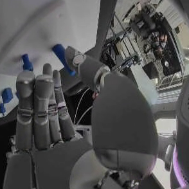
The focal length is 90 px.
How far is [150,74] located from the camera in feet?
9.53

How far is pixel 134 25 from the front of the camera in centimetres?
189.4

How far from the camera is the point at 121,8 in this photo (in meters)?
1.42

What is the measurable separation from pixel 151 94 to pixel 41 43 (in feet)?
13.48

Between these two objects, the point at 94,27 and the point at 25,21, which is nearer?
the point at 25,21

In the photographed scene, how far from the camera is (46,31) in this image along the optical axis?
82 millimetres

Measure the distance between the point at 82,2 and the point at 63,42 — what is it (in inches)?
2.47

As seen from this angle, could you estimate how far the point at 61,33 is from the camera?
10.4 cm

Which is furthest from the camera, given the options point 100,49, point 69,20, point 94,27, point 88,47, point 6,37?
point 100,49

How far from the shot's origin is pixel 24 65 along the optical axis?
3.17 inches

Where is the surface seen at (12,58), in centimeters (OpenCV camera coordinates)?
(-10.0, -3.6, 7.1)

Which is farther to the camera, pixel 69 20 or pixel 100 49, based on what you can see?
pixel 100 49

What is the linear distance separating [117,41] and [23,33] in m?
1.43

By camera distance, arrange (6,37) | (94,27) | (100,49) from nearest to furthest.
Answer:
1. (6,37)
2. (94,27)
3. (100,49)

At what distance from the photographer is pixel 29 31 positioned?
0.06 m

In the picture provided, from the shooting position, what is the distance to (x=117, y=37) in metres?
1.18

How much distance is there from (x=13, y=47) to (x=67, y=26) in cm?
7.4

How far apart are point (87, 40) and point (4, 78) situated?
6.74 inches

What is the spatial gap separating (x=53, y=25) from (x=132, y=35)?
337.2 centimetres

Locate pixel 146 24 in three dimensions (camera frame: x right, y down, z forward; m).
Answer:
(1.423, -1.385, 1.769)

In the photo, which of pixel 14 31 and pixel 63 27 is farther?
pixel 63 27

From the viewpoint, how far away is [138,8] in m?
1.51

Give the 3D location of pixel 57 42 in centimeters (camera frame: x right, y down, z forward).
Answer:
(-5.5, -6.5, 11.4)
